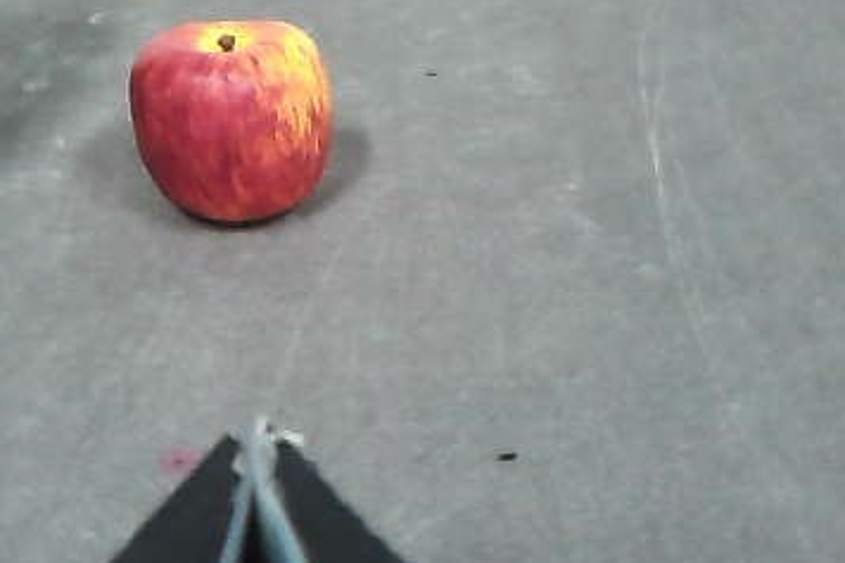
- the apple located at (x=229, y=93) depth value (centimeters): 35.7
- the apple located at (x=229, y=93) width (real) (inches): 2.7
